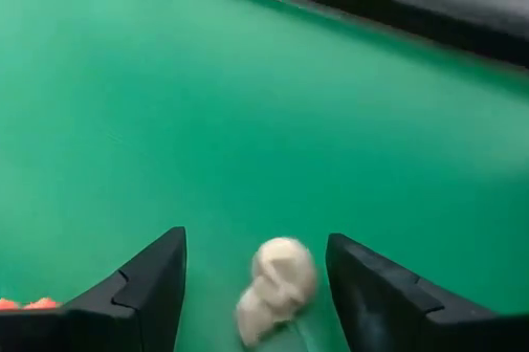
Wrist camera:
**Question:** Quick one: depth of the cream skull seen at (278, 288)? Answer in a sentence.
**Answer:** From the lens, the cream skull seen at (278, 288) is about 0.106 m away.

**Question:** How much do the fingers need to go left or right to get in line with the cream skull seen at (278, 288)? Answer in a sentence.
**Answer:** The TCP must translate sideways to align with the cream skull seen at (278, 288), by 0.006 m right.

